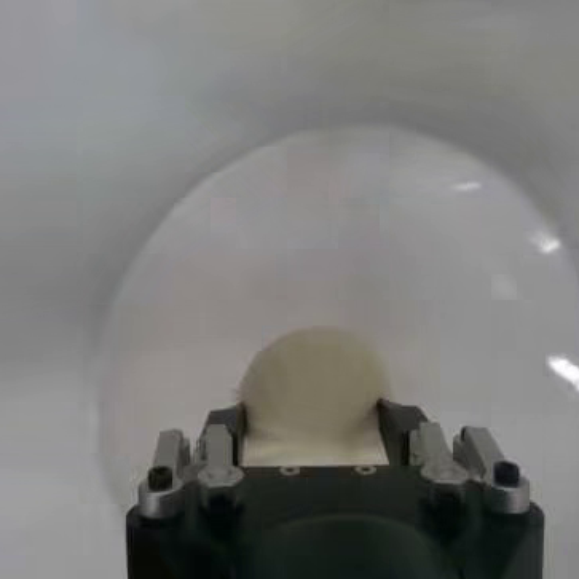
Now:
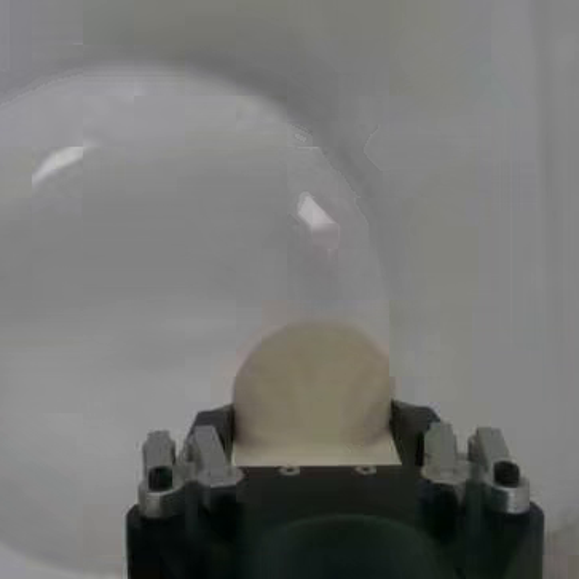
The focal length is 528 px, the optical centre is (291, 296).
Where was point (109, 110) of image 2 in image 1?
[349, 174]
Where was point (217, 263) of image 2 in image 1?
[422, 344]
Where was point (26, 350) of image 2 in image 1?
[223, 404]
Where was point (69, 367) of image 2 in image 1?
hidden
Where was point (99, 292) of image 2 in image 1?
hidden
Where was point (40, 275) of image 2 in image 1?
[250, 330]
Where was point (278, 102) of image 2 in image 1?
[510, 182]
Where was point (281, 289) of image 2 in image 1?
[481, 381]
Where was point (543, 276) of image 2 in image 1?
out of view
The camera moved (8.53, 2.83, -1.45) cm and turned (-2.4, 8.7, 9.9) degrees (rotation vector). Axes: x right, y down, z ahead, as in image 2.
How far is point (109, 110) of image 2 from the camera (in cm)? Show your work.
Same point in image 1: (349, 174)
Lens distortion: small
Without the rotation = (349, 174) rotated by (2.4, -8.7, -9.9) degrees = (245, 149)
Disparity in x = 245 - 109 = 136 px
Pixels from centre = 245 - 291 = -46 px
Depth = (focal length * move right - pixels from centre * move ahead) / disparity = (528 * 8.53 - (-46) * (-1.45)) / 136 = (4503.84 - 66.7) / 136 = 4437.14 / 136 = 32.6 cm
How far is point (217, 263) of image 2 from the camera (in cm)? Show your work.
Same point in image 1: (422, 344)
Lens distortion: small
Without the rotation = (422, 344) rotated by (2.4, -8.7, -9.9) degrees = (344, 305)
Disparity in x = 344 - 217 = 127 px
Pixels from centre = 344 - 291 = 53 px
Depth = (focal length * move right - pixels from centre * move ahead) / disparity = (528 * 8.53 - 53 * (-1.45)) / 127 = (4503.84 - (-76.85)) / 127 = 4580.69 / 127 = 36.1 cm
